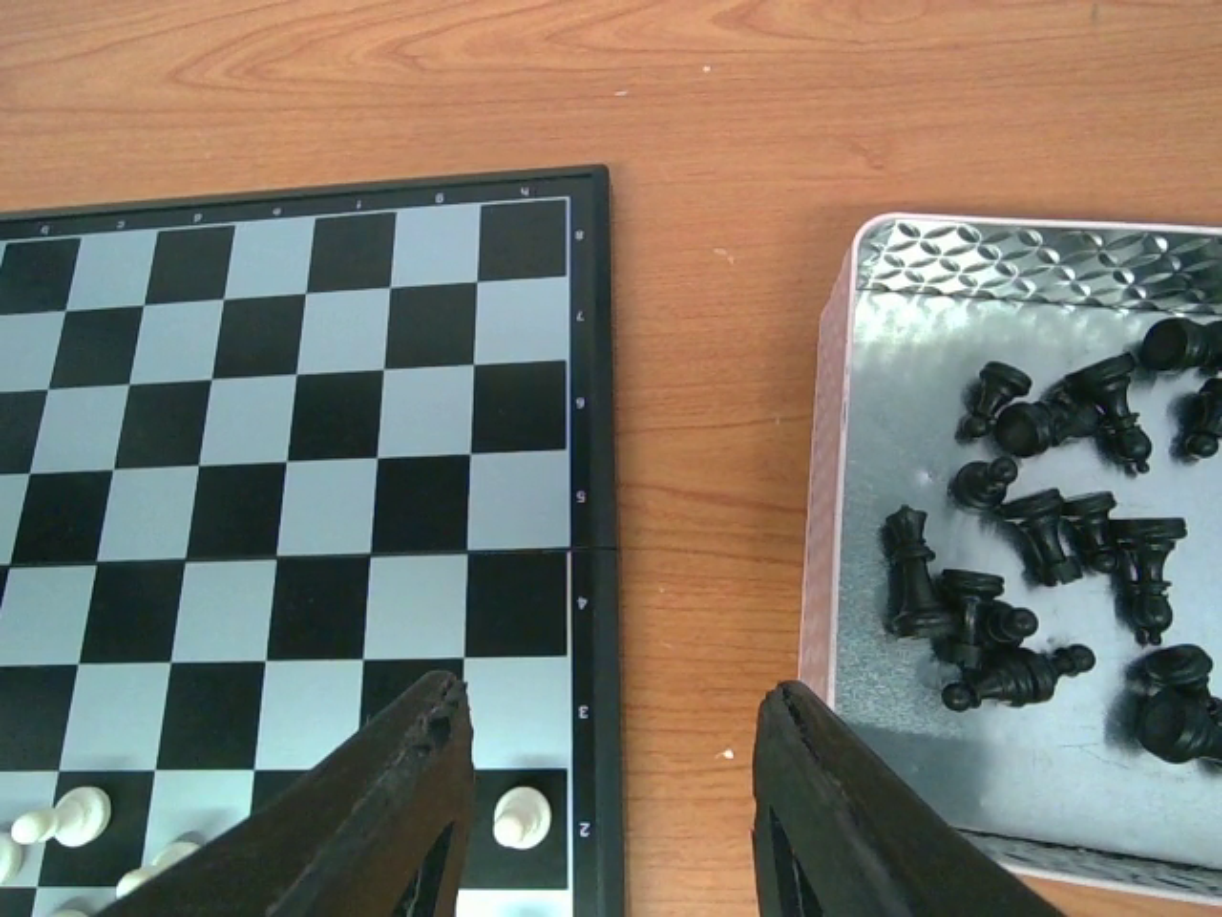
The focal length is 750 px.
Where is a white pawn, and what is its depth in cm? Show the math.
Pixel: (524, 810)
Opposite edges: (493, 818), (550, 818)
Size in pixels = 550 - 493 = 57 px
Physical size ≈ 1.6 cm
Distance = focal length · physical size / size in pixels = 750 · 1.6 / 57 = 21.1 cm
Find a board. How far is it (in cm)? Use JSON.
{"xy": [308, 444], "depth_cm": 25.2}
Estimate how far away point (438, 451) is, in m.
0.247
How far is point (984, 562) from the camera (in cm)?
23.5
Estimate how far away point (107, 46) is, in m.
0.335
